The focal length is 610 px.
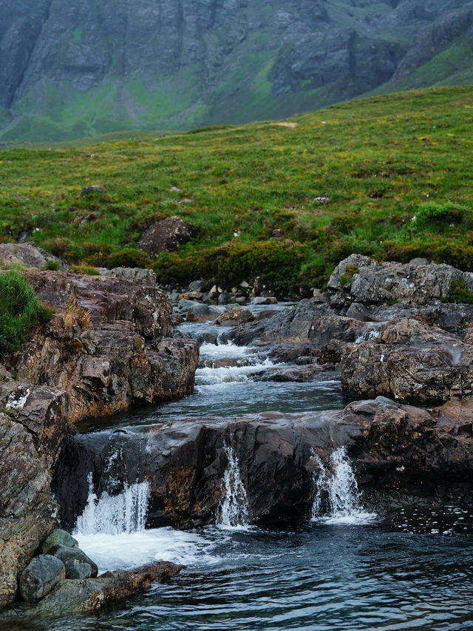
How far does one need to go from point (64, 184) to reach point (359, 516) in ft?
175

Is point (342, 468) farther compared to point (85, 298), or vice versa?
point (85, 298)

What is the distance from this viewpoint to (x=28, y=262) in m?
30.6

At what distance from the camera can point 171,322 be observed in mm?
26531

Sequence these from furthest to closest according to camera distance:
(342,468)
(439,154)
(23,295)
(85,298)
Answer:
(439,154)
(85,298)
(23,295)
(342,468)

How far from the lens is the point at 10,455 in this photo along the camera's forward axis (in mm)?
10938

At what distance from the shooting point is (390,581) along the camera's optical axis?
9914 mm

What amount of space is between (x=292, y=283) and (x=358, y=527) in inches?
994

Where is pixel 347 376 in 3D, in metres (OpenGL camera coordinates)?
(3.52, -1.94, -19.41)

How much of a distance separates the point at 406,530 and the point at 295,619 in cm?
399

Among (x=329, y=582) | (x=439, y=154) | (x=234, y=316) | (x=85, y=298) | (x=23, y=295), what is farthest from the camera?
(x=439, y=154)

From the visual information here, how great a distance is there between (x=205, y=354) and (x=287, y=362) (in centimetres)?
340

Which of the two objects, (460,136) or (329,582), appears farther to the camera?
(460,136)

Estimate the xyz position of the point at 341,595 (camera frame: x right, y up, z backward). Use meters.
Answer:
(1.62, -4.35, -9.53)

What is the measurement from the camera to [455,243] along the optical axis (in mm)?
35094

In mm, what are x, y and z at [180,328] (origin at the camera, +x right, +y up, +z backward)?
(-2618, -590, -28797)

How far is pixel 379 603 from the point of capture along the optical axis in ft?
30.1

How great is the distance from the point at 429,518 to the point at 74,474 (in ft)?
24.8

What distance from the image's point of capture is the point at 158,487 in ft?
43.1

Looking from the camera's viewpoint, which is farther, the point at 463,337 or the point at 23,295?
the point at 463,337

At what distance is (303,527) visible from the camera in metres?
12.7

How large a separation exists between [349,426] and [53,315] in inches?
343

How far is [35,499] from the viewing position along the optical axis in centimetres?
1062
